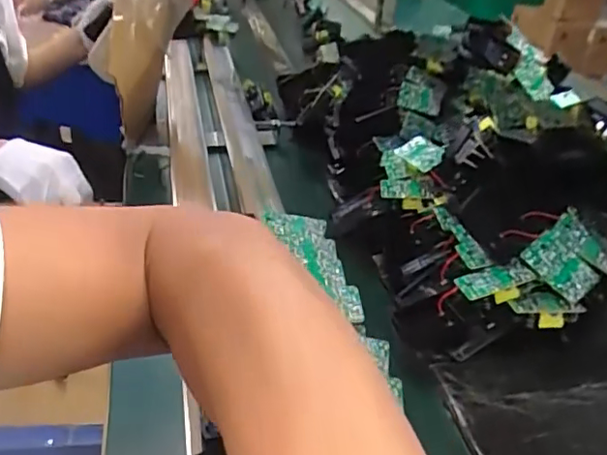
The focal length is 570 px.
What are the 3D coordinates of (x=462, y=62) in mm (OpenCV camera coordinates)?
(227, -236, 853)

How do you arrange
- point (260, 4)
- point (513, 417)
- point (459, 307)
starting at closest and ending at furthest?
point (513, 417)
point (459, 307)
point (260, 4)

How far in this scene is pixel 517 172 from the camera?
610 mm

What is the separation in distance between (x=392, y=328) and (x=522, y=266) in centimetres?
13.0

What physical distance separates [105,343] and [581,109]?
56.3 centimetres

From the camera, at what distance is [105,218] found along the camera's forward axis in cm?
25.2

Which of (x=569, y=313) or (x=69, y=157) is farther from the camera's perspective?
(x=69, y=157)

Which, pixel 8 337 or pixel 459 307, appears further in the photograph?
pixel 459 307

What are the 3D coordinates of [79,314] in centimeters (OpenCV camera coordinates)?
(-8.8, 3.4, 21.6)

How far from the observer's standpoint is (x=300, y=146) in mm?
903

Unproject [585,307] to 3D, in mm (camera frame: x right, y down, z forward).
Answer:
(250, 72, 518)

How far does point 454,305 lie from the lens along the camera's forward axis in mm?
537

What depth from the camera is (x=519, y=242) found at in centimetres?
54.0

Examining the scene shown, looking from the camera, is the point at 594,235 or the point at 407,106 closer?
the point at 594,235

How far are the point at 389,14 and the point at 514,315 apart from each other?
1161mm

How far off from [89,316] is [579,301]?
1.464 ft

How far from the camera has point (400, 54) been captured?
0.925m

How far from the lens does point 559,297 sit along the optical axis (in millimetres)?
528

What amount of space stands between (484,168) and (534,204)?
7.9 centimetres

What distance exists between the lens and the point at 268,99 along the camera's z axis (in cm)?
97.7

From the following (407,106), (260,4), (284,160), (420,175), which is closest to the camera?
(420,175)

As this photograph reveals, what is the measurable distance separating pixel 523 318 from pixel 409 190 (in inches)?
7.96

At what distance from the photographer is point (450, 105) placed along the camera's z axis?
2.813ft
